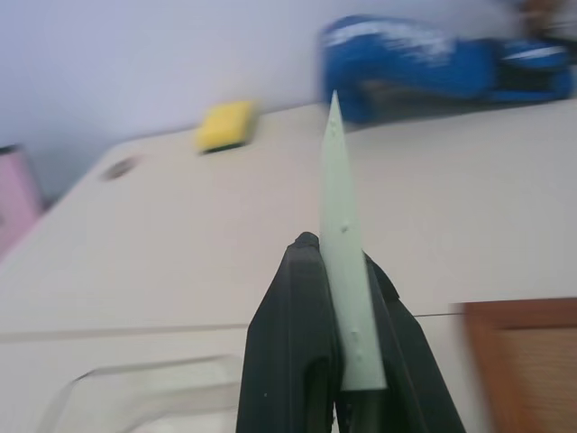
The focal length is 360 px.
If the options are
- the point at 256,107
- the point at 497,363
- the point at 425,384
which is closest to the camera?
the point at 425,384

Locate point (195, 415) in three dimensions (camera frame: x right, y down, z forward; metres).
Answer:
(-0.058, 0.122, 0.220)

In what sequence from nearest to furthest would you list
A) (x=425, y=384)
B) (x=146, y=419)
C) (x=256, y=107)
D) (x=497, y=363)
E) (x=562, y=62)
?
(x=425, y=384)
(x=497, y=363)
(x=146, y=419)
(x=562, y=62)
(x=256, y=107)

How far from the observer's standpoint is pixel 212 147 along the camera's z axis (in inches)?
20.39

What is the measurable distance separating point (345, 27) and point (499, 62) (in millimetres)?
180

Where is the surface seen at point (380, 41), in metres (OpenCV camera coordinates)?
(0.103, -0.199, 0.394)

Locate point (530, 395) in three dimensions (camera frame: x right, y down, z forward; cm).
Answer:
(11.9, 8.6, 17.2)

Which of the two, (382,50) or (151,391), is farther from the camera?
(382,50)

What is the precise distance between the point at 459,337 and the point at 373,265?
0.171 m

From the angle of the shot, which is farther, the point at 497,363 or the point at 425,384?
the point at 497,363

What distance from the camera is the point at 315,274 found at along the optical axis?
0.229ft

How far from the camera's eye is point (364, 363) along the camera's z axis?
2.38 inches

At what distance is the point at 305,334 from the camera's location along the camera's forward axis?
6.0 cm

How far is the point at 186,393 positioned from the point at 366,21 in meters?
0.431

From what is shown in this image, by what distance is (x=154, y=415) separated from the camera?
223mm

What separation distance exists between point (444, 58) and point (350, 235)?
0.398 meters

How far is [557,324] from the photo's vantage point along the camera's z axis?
19.5 centimetres

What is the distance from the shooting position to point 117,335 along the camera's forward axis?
281 millimetres

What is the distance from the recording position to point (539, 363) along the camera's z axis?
18.2 centimetres

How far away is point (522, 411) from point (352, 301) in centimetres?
16.2

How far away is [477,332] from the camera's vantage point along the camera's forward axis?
0.205 m
